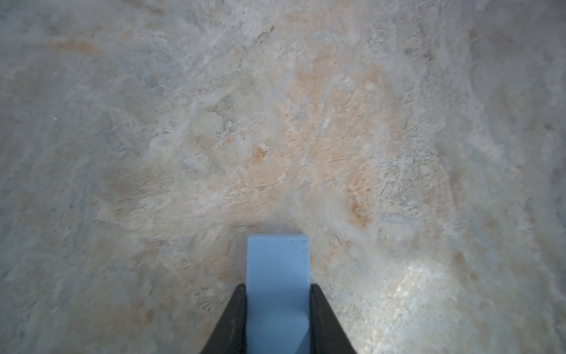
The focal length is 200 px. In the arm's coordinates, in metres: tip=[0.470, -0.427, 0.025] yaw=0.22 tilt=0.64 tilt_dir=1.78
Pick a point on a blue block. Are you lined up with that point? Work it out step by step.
Blue block: at (277, 260)
Going straight down, the gripper lands at: (279, 292)
Gap right in the picture ~ -0.001 m
Gap up in the picture ~ 0.016 m
Picture right, in the arm's axes = (cos(yaw), sin(yaw)) = (cos(0.22), sin(0.22)) = (0.976, 0.218)
Picture up, in the arm's axes = (-sin(yaw), cos(yaw)) = (-0.218, 0.976)
Move = gap right * picture right + gap up * picture up = -0.001 * (0.976, 0.218) + 0.016 * (-0.218, 0.976) = (-0.004, 0.015) m
Goal = tip + move = (0.470, -0.427) + (-0.004, 0.015) = (0.466, -0.412) m
Distance to move = sqrt((-0.004)**2 + 0.015**2) = 0.016 m
Lined up (within 0.02 m)? 0.016 < 0.02, so yes
